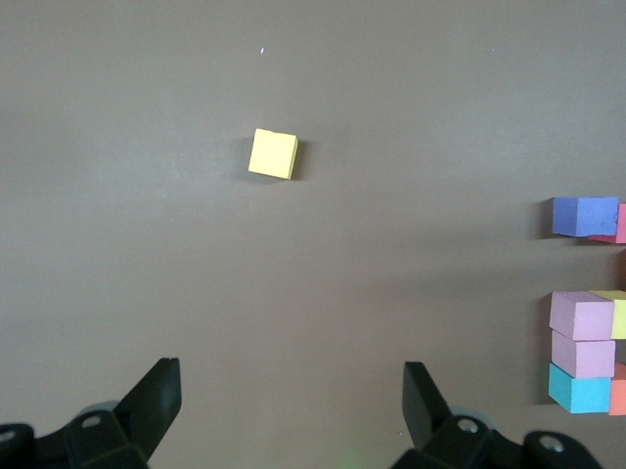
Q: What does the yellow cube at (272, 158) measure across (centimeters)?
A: It's about 6.3 cm across.
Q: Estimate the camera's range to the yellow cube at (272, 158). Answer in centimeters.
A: It's 55.4 cm away.
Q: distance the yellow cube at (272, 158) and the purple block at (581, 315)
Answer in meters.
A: The distance is about 0.528 m.
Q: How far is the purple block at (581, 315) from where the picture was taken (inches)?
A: Roughly 22.8 in from the viewpoint.
